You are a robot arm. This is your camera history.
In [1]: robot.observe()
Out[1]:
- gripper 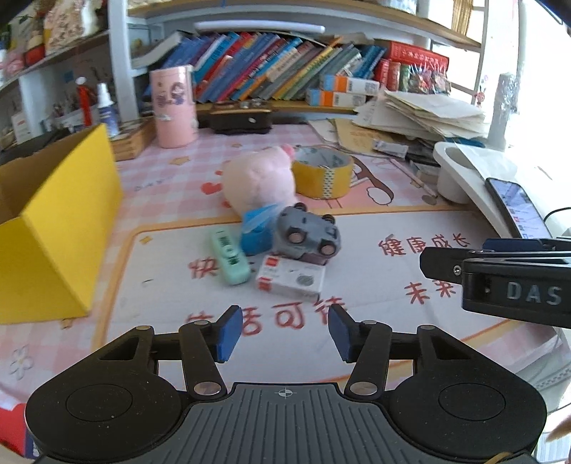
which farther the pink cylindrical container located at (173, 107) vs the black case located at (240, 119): the black case
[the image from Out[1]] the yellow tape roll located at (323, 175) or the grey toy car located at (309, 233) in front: the grey toy car
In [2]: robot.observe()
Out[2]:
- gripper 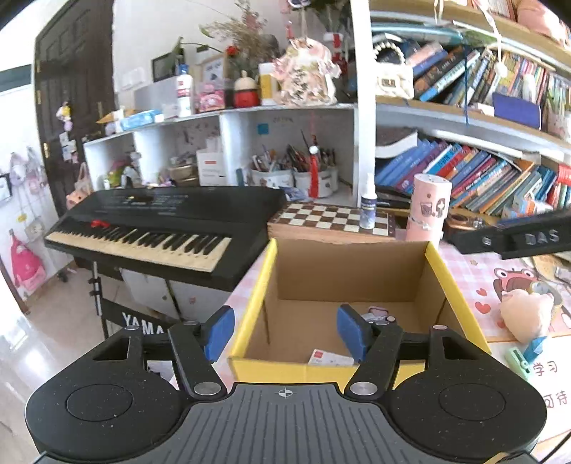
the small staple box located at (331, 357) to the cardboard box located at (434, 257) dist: 7.7 inches
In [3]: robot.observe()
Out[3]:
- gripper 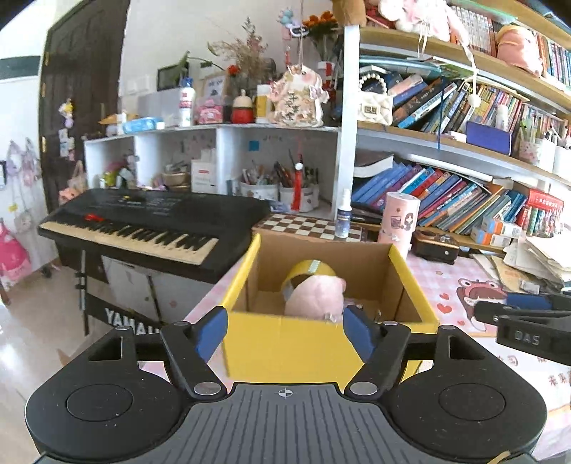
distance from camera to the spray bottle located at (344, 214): 23.8 inches
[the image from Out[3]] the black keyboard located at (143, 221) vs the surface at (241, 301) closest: the surface at (241, 301)
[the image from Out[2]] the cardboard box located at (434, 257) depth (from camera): 12.9 inches
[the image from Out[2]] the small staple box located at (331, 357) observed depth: 12.3 inches
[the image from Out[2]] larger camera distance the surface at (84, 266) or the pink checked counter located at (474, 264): the surface at (84, 266)
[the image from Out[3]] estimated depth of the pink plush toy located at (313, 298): 12.9 inches
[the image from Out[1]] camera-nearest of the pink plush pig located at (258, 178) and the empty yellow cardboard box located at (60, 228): the empty yellow cardboard box
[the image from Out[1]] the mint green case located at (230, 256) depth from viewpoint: 9.3 inches
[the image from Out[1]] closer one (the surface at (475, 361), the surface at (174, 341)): the surface at (475, 361)
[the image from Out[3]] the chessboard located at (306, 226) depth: 26.8 inches
